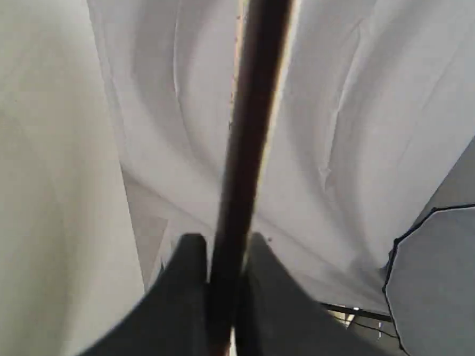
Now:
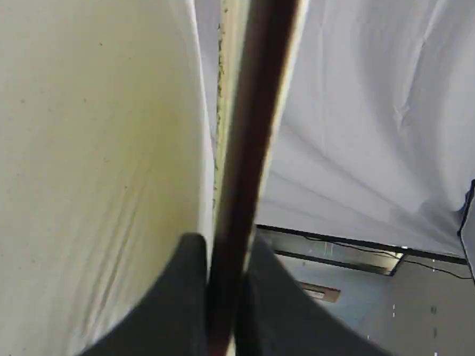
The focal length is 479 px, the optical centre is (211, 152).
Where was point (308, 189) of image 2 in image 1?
hidden
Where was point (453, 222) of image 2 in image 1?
[378, 279]
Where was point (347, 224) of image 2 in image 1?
hidden
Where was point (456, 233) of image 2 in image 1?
[381, 290]
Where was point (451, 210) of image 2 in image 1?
[376, 268]
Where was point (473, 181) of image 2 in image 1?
[395, 240]
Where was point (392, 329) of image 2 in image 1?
out of view
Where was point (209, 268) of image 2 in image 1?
on the gripper
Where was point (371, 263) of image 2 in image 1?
hidden
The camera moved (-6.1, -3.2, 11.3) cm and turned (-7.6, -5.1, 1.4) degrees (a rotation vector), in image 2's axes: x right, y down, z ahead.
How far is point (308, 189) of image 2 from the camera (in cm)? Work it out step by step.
Match in image 1: hidden, so can't triangulate
Depth by eye ~ 217.7 cm
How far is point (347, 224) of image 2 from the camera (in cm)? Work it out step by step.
Match in image 1: hidden, so can't triangulate
Depth by eye ~ 240.4 cm
